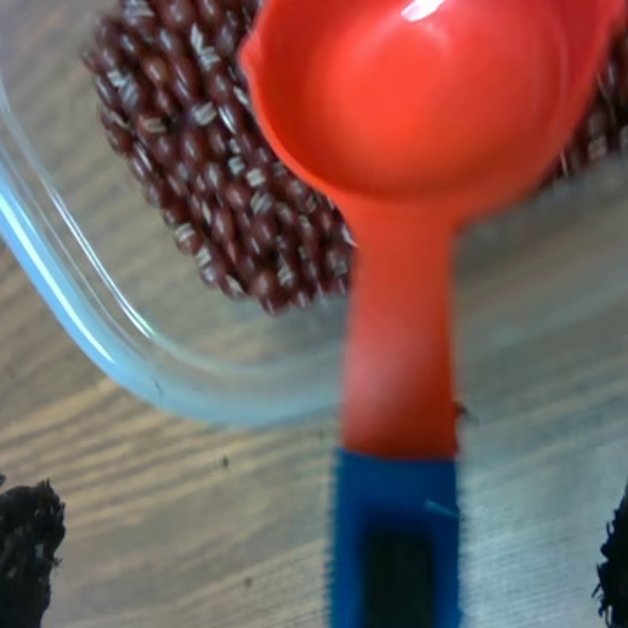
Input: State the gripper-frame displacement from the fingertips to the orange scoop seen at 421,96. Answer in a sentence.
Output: I'd say 1.7 centimetres to the right, 6.3 centimetres up and 5.6 centimetres forward.
